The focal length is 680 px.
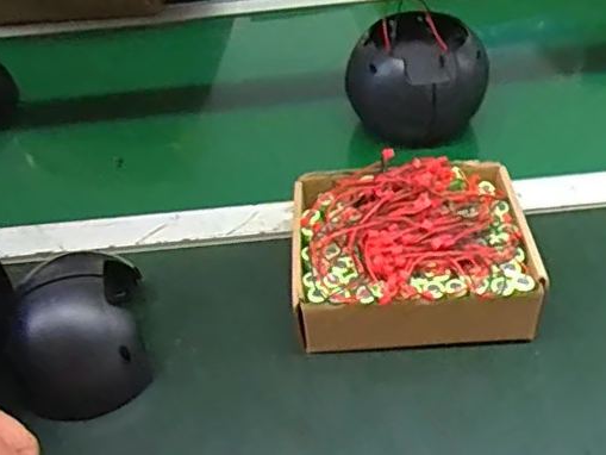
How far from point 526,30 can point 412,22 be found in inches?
14.95

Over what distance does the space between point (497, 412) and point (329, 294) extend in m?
0.13

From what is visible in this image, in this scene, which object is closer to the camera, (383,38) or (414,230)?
(414,230)

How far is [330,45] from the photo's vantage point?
929mm

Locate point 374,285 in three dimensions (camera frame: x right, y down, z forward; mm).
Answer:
(47, 38, 451)

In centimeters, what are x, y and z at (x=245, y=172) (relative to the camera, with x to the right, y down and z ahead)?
(-7.4, -7.1, 87.9)

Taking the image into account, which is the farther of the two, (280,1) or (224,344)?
(280,1)

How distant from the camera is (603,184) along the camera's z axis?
0.59 metres

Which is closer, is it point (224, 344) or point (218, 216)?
point (224, 344)

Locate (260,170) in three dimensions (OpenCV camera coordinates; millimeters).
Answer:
(-56, -73, 883)

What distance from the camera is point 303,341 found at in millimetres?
479

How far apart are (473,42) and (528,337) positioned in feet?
0.95

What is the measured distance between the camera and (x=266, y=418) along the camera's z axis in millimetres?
447

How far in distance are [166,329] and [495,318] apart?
0.24 m

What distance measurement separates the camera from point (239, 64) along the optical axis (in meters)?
0.93

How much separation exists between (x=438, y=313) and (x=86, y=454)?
245mm

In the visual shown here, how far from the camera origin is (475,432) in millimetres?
430

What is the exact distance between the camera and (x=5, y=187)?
80.8 cm

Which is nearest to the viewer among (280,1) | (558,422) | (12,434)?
(12,434)

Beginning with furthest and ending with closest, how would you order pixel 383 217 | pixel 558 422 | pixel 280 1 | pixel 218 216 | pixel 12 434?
1. pixel 280 1
2. pixel 218 216
3. pixel 383 217
4. pixel 558 422
5. pixel 12 434

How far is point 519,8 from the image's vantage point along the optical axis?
0.95 metres

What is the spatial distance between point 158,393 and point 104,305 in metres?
0.07

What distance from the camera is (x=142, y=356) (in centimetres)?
46.7
